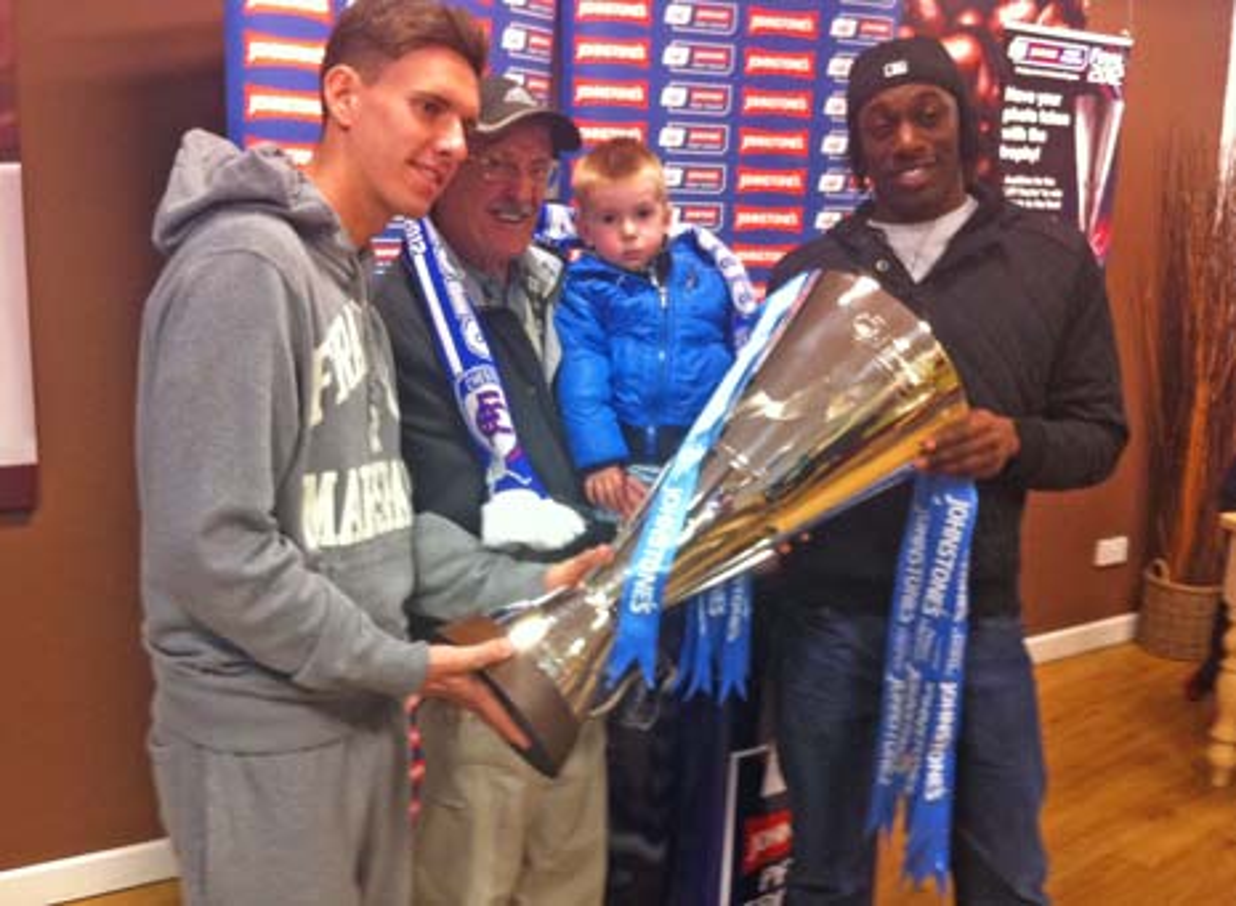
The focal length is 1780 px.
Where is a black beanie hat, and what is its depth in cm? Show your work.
Position in the image: (907, 73)
Opposite edges: (851, 81), (968, 94)
Size in pixels = √((968 - 851)² + (94 - 81)²) = 118 px
Real size ≈ 17.5 cm
Distance = focal length · real size / size in pixels = 1780 · 17.5 / 118 = 264.0 cm
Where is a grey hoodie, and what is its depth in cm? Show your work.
Position in the image: (277, 471)
Opposite edges: (224, 142), (314, 742)
Size in pixels = √((314 - 224)² + (742 - 142)²) = 607 px
Real size ≈ 72.3 cm
Distance = focal length · real size / size in pixels = 1780 · 72.3 / 607 = 212.0 cm
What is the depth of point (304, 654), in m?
2.112
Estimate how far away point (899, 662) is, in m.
2.600
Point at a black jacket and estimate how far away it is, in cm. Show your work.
Position in the image: (1006, 370)
Opposite edges: (883, 609), (1043, 216)
Size in pixels = √((1043 - 883)² + (609 - 216)²) = 424 px
Real size ≈ 62.7 cm
Distance = focal length · real size / size in pixels = 1780 · 62.7 / 424 = 263.2 cm
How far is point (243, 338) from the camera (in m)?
2.040
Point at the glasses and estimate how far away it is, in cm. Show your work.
Position in the image: (514, 171)
Opposite edges: (469, 160), (556, 174)
Size in pixels = √((556 - 469)² + (174 - 160)²) = 88 px
Real size ≈ 12.4 cm
Distance = focal length · real size / size in pixels = 1780 · 12.4 / 88 = 250.8 cm
